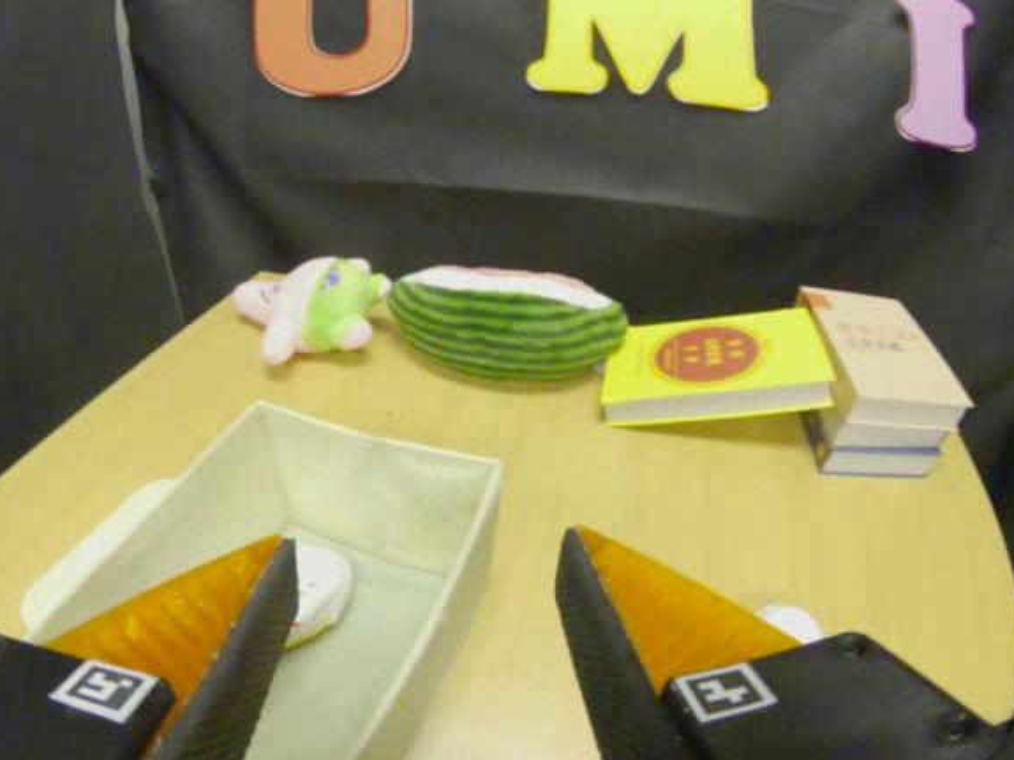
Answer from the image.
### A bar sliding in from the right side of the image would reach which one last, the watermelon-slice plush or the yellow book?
the watermelon-slice plush

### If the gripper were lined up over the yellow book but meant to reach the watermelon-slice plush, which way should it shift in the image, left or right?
left

